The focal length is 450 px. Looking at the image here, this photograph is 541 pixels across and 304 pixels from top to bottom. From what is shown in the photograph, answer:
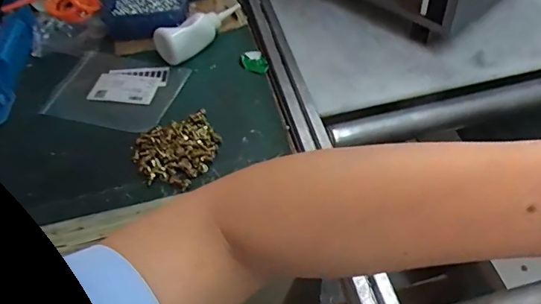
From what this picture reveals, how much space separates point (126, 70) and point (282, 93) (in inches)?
10.81

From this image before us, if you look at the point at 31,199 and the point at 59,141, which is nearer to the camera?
the point at 31,199

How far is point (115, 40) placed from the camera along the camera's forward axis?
33.46 inches

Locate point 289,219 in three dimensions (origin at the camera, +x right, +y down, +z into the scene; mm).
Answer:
(10, 35, 237)

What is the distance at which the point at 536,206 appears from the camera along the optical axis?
0.167 metres

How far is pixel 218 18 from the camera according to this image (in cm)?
81.0

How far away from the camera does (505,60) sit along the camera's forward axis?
73.5cm

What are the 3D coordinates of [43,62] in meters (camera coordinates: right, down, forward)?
(-0.415, -0.164, 0.830)

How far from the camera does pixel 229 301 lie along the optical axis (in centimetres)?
25.9

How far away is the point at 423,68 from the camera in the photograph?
716 millimetres

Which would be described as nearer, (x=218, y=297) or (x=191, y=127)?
(x=218, y=297)

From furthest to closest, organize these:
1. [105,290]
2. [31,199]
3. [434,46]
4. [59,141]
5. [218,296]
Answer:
[434,46] → [59,141] → [31,199] → [218,296] → [105,290]

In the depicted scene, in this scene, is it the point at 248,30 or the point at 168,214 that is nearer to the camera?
the point at 168,214

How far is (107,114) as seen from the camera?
71.6cm

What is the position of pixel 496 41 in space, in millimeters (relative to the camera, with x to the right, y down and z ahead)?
(376, -184, 754)

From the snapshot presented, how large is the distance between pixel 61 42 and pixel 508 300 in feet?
2.744

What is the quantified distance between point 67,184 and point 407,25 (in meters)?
0.590

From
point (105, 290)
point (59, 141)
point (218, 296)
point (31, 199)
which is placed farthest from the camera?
point (59, 141)

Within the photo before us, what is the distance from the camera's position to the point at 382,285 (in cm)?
50.0

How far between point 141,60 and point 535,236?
725 mm

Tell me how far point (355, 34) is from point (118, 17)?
429 millimetres

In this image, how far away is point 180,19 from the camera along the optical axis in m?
0.797

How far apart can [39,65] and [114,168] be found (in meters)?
0.336
